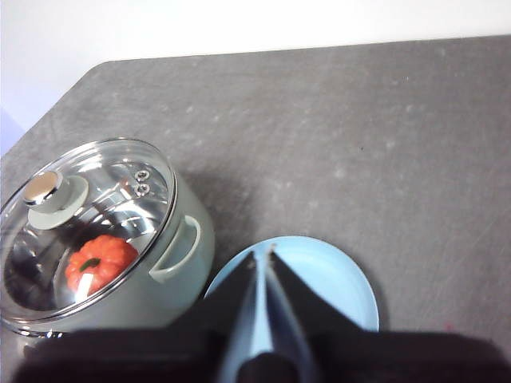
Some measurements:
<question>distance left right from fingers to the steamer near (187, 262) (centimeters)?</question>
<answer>left by 7.3</answer>
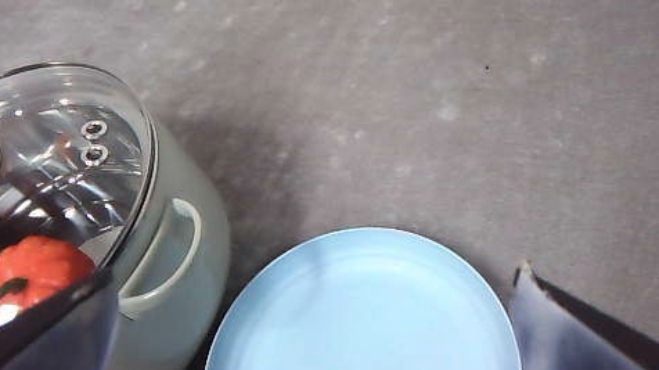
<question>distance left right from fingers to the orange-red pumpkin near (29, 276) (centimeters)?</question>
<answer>left by 18.1</answer>
